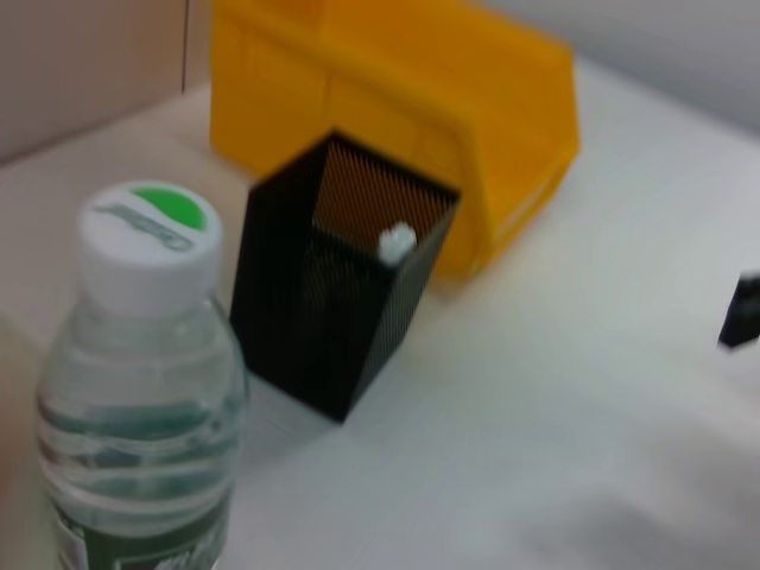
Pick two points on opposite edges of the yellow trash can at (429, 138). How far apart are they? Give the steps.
Real span ≈ 24.1 cm
Edge pixels: (211, 138), (578, 138)
Span in the image = 578 − 211 = 367 px
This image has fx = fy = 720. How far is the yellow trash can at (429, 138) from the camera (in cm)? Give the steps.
Distance from the camera = focal length × real span ÷ span in the image = 720 × 24.1 ÷ 367 = 47.3 cm
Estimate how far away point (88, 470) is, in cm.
20.1
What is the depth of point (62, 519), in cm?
22.4
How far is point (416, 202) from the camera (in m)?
0.34
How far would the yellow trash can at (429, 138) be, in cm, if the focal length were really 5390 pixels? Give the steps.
Distance from the camera = focal length × real span ÷ span in the image = 5390 × 24.1 ÷ 367 = 353.9 cm
